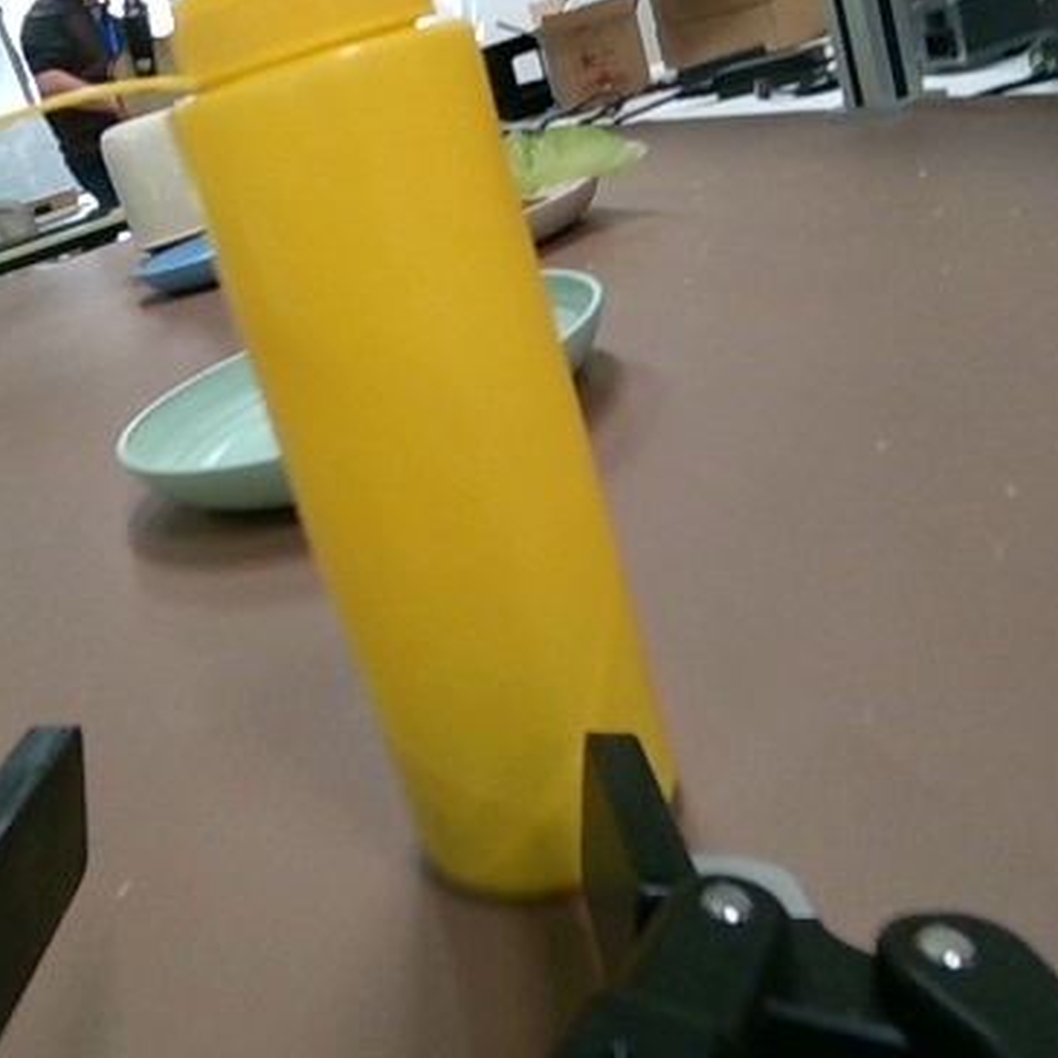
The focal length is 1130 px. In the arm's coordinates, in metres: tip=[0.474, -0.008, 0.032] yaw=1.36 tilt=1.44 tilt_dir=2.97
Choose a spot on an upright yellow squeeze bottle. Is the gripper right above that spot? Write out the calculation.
Upright yellow squeeze bottle: pixel (407, 450)
Where the gripper would land: (418, 974)
Offset right in the picture ~ 0.024 m
Offset up in the picture ~ 0.008 m
Picture right, in the arm's axes = (cos(yaw), sin(yaw)) = (cos(1.36), sin(1.36)) = (0.209, 0.978)
Picture up, in the arm's axes = (-sin(yaw), cos(yaw)) = (-0.978, 0.209)
Move = offset right * picture right + offset up * picture up = 0.024 * (0.209, 0.978) + 0.008 * (-0.978, 0.209) = (-0.003, 0.025) m
New position = tip + move = (0.474, -0.008) + (-0.003, 0.025) = (0.471, 0.017) m
Length of the move = sqrt((-0.003)**2 + 0.025**2) = 0.025 m
Lined up (within 0.02 m)? 0.025 >= 0.02, so no
